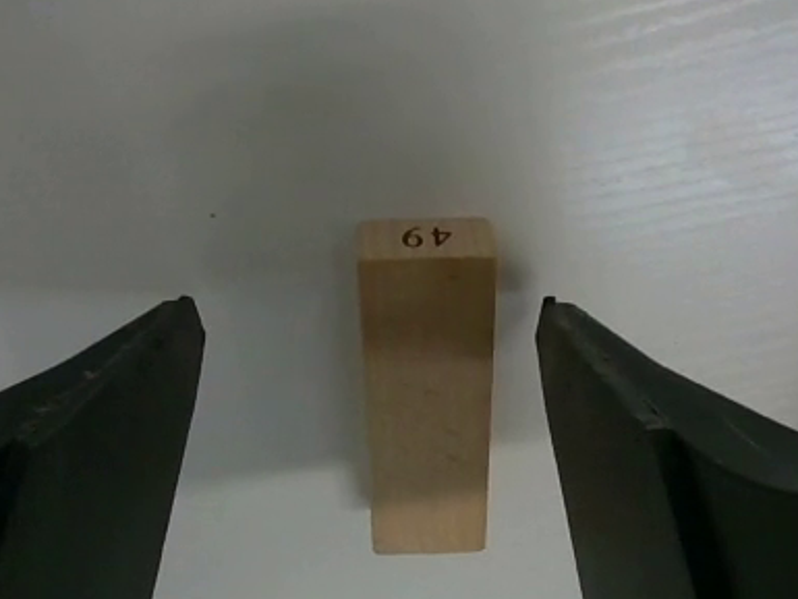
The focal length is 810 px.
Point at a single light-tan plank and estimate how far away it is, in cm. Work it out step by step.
Position in the image: (428, 380)
Opposite edges: (363, 386), (492, 386)
Size in pixels = 492 - 363 = 129 px
Actual size ~ 2.4 cm
Distance = focal length * actual size / size in pixels = 810 * 2.4 / 129 = 15.1 cm
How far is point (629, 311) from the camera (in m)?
0.161
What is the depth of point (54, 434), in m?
0.088
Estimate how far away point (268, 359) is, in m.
0.165
